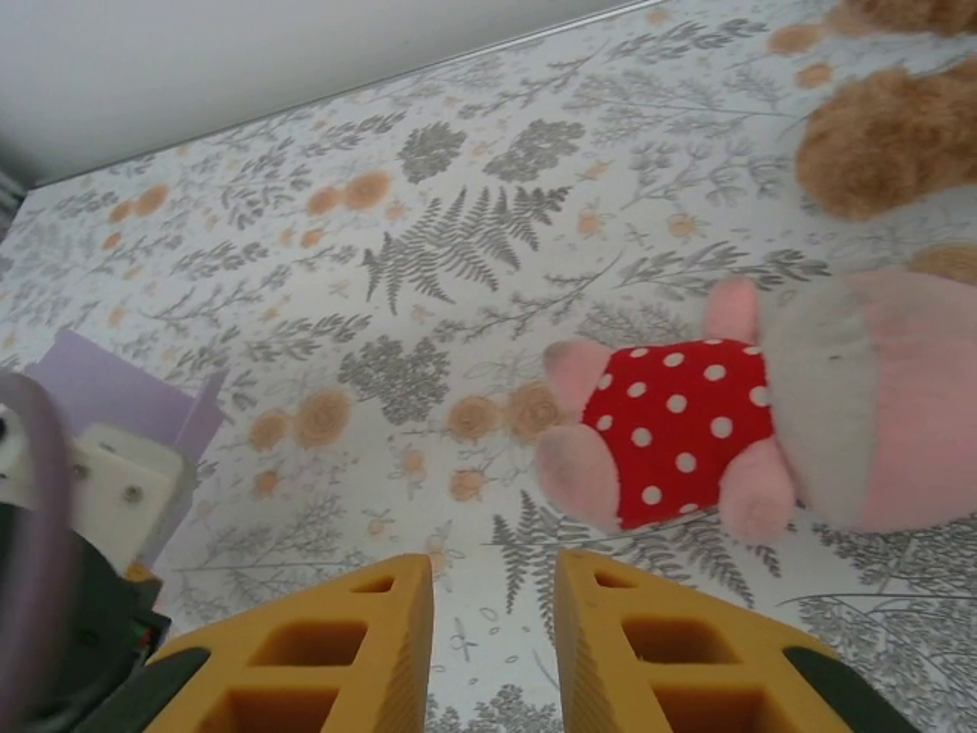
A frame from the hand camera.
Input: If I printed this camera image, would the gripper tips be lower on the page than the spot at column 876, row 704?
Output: no
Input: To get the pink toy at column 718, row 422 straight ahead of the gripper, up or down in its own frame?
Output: down
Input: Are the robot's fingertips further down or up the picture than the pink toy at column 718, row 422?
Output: down
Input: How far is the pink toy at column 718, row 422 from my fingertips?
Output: 168 mm
